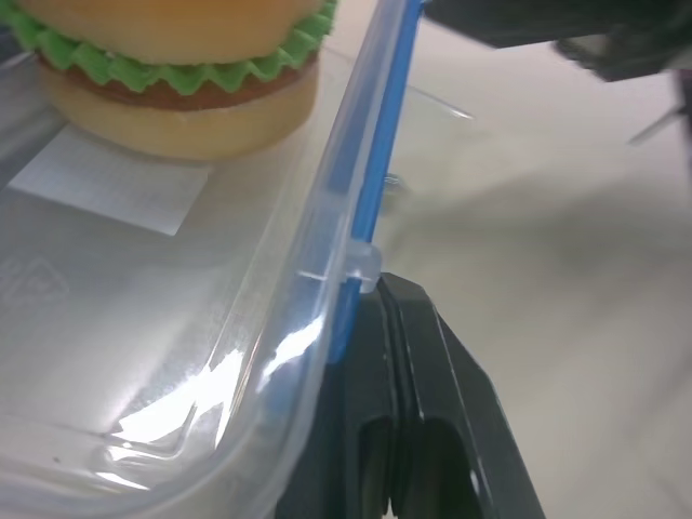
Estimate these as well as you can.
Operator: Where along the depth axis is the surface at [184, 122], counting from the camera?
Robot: approximately 13.7 cm
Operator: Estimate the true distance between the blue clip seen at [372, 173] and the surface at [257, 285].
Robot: approximately 7.4 cm
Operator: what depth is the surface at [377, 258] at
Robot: approximately 7.9 cm
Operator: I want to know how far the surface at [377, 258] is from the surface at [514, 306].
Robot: approximately 10.6 cm
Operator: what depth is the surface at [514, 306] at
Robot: approximately 16.5 cm
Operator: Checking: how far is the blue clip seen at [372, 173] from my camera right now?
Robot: approximately 9.4 cm
